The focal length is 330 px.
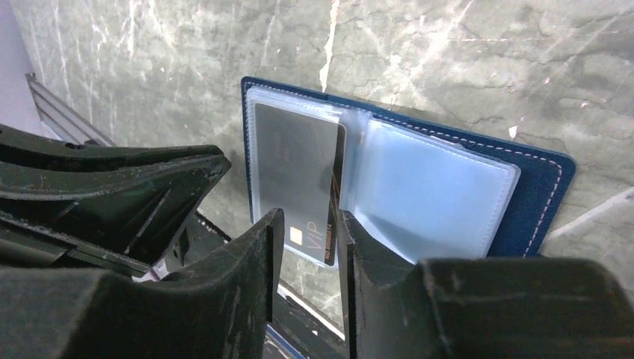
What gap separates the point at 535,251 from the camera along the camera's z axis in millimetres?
122

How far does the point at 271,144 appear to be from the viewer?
0.174m

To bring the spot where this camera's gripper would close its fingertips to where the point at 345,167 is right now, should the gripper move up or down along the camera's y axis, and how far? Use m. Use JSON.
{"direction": "up", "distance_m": 0.023}

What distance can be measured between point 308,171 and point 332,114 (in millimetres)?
34

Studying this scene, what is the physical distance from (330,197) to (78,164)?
13.3cm

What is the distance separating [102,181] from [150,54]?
13.1cm

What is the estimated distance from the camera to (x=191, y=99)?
23.4 cm

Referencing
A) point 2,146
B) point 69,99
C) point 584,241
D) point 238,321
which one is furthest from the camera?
point 69,99

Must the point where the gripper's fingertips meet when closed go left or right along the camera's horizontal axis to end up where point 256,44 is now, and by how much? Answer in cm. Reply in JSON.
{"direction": "left", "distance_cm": 3.0}

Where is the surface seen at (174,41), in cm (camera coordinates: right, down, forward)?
(-10.2, -9.3, 22.1)

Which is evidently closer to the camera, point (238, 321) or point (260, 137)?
point (238, 321)

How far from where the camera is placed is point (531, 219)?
118mm

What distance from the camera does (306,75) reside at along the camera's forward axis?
0.162m

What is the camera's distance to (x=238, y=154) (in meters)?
0.222

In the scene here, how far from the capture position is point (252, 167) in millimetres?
191

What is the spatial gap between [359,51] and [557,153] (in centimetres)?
8.4

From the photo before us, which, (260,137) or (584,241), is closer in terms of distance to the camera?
(584,241)

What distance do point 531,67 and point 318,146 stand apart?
3.51 inches

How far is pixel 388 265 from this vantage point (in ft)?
0.272

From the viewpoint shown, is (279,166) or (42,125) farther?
(42,125)

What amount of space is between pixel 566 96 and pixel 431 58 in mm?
46

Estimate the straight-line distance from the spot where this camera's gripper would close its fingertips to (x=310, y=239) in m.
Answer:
0.039

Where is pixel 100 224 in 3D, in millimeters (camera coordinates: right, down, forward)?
(-119, 25, 172)

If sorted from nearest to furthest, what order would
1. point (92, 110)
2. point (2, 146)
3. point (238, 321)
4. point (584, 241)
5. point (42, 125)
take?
1. point (238, 321)
2. point (584, 241)
3. point (2, 146)
4. point (92, 110)
5. point (42, 125)

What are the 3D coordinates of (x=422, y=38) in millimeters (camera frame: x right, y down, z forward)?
(38, -53, 122)

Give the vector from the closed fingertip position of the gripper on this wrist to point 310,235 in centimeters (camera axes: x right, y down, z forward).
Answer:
(-0.1, 1.4, 3.4)

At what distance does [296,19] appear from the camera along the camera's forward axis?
6.04 inches
